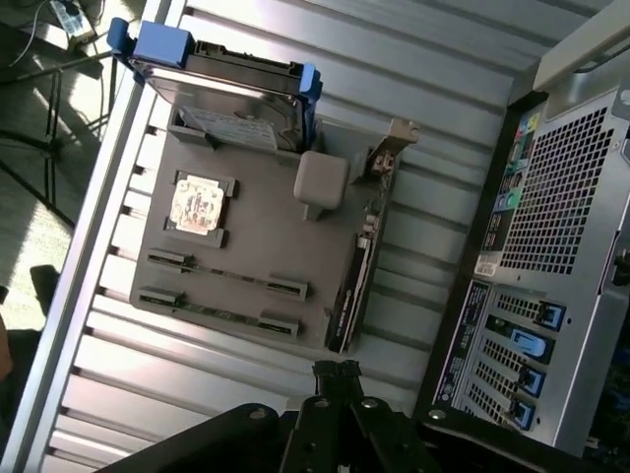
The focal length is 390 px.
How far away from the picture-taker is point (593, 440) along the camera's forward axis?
1.112 ft

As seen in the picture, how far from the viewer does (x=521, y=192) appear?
31.4 cm

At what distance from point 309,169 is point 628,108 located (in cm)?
18.4

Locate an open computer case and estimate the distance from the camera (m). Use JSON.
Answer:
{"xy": [556, 227], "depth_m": 0.256}

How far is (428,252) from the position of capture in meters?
0.370

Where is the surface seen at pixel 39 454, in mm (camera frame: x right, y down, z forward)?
(-259, 202, 363)

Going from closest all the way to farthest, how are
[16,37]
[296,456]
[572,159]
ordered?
[296,456] < [572,159] < [16,37]

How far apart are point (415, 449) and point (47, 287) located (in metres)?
1.397

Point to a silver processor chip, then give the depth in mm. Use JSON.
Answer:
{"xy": [201, 204], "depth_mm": 346}

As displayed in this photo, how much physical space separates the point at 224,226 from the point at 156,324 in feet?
0.378

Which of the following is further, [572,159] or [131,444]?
[131,444]

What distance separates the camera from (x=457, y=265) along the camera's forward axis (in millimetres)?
369

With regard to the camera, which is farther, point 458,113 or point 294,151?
point 458,113

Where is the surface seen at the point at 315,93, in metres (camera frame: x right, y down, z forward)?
(0.001, -0.081, 0.213)

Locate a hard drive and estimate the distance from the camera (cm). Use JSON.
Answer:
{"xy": [232, 89], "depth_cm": 21.7}

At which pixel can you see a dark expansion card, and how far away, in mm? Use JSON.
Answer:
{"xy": [353, 285], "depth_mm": 289}

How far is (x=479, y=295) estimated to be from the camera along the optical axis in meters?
0.353

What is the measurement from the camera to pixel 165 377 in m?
0.366

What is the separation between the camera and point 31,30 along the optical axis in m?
1.179

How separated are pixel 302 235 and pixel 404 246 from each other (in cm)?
9.7

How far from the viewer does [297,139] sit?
29.3cm
